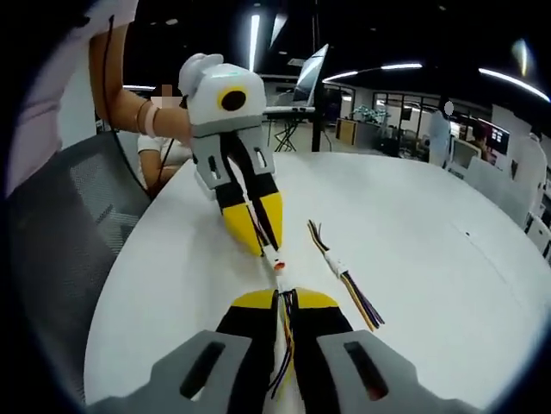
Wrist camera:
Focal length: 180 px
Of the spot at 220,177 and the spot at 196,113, the spot at 220,177 is lower.
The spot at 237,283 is 0.00 metres above the table.
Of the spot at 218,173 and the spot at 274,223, the spot at 274,223 is lower.
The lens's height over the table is 0.15 metres.
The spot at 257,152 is 0.10 metres above the table.
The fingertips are 0.04 metres off the table.
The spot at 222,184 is 0.08 metres above the table.
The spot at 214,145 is 0.11 metres above the table.
